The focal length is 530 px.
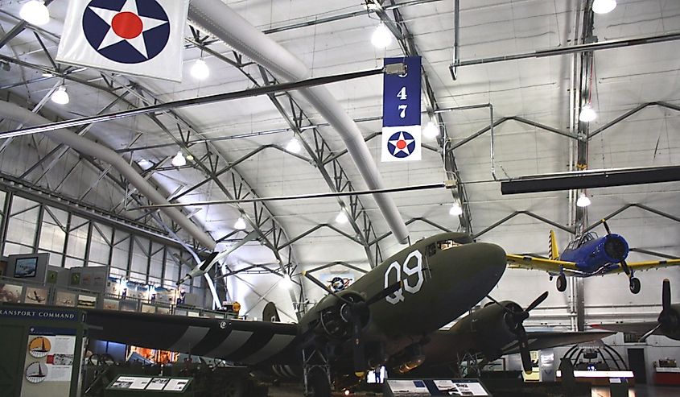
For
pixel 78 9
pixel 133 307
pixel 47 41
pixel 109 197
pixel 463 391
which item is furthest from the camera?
pixel 109 197

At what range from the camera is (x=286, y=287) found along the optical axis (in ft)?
116

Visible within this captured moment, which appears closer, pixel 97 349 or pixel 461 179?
pixel 97 349

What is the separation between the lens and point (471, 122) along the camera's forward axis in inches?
957

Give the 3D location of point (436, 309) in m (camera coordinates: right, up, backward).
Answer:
(2.04, -2.34, -11.14)

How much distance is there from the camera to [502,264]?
1051 cm

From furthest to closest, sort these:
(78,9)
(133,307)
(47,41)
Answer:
(133,307)
(47,41)
(78,9)

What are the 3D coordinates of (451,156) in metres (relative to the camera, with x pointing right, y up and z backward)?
(5.42, 2.03, -25.61)

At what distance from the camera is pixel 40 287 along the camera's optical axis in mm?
18672

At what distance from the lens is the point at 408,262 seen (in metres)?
11.9

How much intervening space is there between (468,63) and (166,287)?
78.9 feet

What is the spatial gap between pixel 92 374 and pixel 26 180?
1654 cm

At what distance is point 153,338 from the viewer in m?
12.3

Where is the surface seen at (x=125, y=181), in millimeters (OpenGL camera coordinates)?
(-12409, 980, -30625)

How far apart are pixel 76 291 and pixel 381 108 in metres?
14.7

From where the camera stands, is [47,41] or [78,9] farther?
[47,41]

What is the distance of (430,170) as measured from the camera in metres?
27.4

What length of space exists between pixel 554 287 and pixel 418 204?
30.2 feet

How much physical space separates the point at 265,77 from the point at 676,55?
15.8 m

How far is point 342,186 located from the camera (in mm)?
29312

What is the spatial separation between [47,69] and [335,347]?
15770 mm

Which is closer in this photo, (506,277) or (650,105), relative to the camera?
(650,105)

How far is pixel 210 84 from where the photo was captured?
23.1 metres
